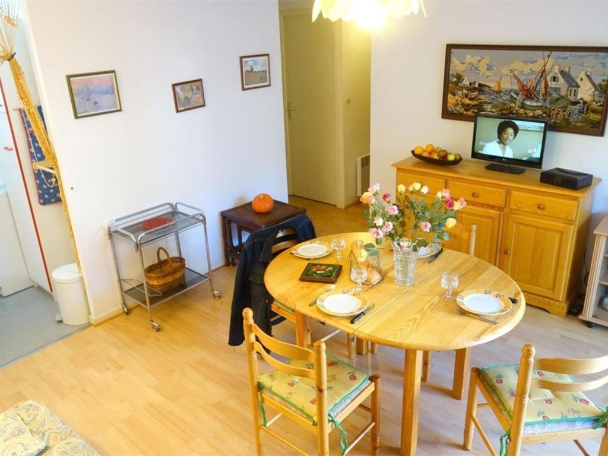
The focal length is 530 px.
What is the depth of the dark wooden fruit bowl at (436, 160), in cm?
398.0
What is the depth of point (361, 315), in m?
2.375
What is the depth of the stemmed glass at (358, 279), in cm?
261.7
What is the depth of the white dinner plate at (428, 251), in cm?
294.5
